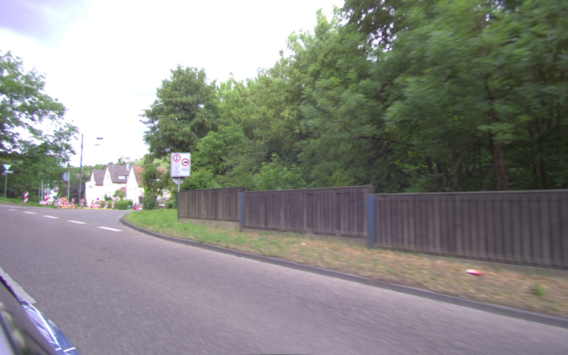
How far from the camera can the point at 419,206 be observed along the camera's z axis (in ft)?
16.1

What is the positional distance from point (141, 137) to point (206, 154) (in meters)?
7.51

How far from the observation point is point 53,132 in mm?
33268

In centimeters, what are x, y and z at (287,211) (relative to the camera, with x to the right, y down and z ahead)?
(19, 82, 704)

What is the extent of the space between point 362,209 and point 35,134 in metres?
37.4

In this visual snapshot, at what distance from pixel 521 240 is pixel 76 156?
4096cm

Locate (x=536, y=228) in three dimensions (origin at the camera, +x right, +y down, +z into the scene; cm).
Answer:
(337, 66, 387)

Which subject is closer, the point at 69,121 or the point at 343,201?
the point at 343,201

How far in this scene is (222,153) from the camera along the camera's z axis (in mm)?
27696

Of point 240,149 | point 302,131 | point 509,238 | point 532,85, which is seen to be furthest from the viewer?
point 240,149

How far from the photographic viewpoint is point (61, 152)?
33809 mm

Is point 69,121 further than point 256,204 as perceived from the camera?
Yes

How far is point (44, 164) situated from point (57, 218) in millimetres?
24748

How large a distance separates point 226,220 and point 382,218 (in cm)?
493

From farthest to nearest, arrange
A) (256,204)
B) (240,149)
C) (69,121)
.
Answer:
(69,121) → (240,149) → (256,204)

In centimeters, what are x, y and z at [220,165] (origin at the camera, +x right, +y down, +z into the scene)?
(-541, -95, 2685)

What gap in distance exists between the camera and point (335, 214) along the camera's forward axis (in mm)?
6074

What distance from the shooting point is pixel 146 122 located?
32.1m

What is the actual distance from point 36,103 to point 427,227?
45.2 meters

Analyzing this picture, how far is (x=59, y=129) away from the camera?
34.8 meters

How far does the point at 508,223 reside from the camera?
13.3ft

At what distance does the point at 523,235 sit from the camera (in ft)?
13.0

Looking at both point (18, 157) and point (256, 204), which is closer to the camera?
point (256, 204)
